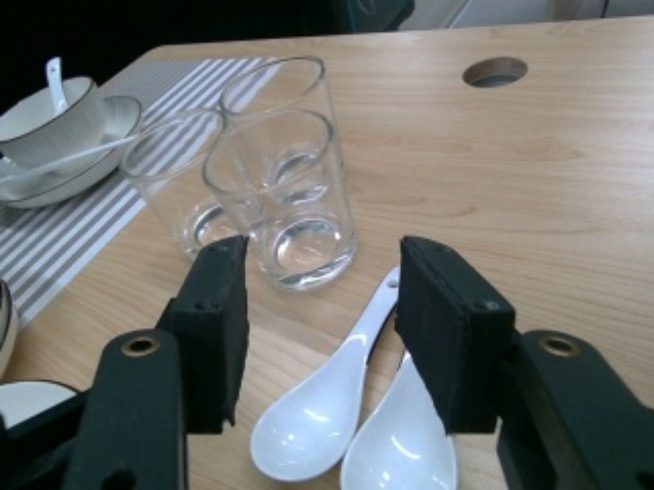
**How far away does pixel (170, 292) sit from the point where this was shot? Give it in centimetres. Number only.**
29.8

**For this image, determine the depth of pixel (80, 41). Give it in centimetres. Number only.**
91.8

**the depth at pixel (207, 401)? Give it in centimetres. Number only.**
7.6

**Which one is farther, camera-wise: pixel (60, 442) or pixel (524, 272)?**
pixel (524, 272)

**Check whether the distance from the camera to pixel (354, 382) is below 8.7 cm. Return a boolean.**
false

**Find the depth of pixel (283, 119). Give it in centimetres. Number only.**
25.7

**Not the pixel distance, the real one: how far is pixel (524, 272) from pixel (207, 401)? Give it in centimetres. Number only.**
21.0

